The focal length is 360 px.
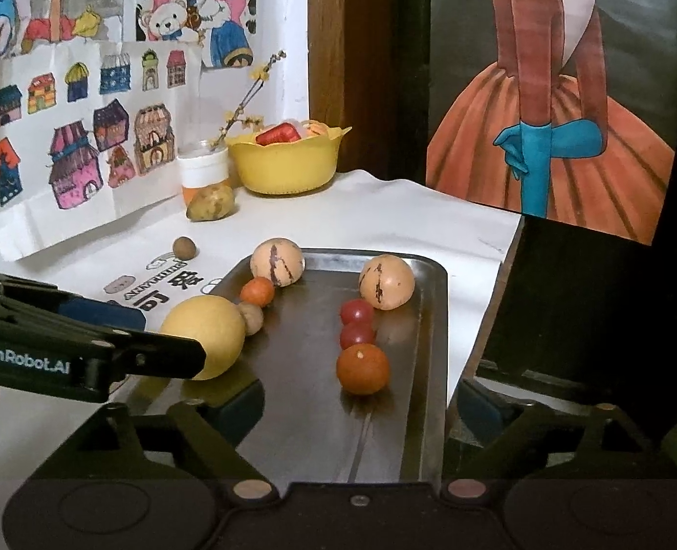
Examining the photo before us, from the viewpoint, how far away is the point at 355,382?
207 millimetres

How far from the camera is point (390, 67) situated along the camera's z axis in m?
0.75

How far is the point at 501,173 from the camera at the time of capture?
2.489 feet

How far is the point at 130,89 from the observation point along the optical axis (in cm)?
41.0

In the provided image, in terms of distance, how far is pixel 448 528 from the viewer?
0.04 m

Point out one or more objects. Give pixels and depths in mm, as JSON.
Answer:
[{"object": "potato", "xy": [211, 202], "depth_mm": 492}, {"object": "yellow bowl", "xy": [286, 167], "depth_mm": 540}, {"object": "dark metal tray", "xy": [425, 350], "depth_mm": 241}, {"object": "small brown ball", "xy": [184, 248], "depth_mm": 396}]

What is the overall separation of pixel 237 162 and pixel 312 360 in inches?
16.62

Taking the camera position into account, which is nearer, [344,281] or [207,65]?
[344,281]

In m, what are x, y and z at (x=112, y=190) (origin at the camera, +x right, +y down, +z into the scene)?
(-0.317, -0.122, 0.432)

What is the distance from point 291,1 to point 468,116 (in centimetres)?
46.3

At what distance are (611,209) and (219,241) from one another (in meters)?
0.80

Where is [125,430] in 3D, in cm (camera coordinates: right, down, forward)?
(-5.0, 3.5, 6.8)

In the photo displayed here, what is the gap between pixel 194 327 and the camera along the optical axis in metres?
0.22

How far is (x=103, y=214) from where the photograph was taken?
42.9cm

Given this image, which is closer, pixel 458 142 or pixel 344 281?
pixel 344 281

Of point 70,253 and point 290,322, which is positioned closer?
point 290,322

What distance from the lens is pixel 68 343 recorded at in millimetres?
88

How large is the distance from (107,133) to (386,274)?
419 mm
